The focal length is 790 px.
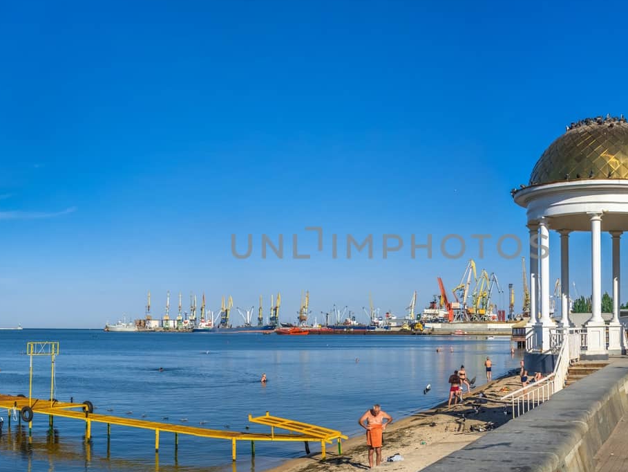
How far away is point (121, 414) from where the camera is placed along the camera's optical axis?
1614 inches

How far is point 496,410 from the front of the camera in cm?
2585

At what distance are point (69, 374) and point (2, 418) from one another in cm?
4366

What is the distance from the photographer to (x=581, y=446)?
362 inches

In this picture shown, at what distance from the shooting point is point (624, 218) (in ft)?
97.4

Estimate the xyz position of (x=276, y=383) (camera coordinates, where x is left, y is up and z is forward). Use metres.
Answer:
(2.80, -11.31, 61.06)

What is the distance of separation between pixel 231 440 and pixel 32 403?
11240mm

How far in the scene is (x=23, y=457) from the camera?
2798 centimetres

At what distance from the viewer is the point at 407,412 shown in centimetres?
3755

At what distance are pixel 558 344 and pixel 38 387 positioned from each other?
46.3 m

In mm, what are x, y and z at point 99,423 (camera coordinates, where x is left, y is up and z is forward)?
(9600, -8473, 36673)

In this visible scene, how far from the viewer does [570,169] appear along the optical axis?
26.7 meters

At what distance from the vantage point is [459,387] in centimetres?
3240

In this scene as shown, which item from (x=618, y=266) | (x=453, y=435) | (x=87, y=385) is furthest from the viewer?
(x=87, y=385)

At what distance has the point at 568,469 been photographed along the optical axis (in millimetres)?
8077

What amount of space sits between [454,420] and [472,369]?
160 feet

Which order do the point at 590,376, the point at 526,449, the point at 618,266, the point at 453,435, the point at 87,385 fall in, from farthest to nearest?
the point at 87,385
the point at 618,266
the point at 453,435
the point at 590,376
the point at 526,449

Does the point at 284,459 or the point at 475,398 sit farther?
the point at 475,398

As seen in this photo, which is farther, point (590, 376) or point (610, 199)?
point (610, 199)

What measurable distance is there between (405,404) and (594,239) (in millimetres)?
18795

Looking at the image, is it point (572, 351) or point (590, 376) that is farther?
point (572, 351)

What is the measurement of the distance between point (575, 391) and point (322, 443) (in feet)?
37.0

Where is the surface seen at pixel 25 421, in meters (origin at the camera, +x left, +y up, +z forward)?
(12.28, -7.96, 35.14)
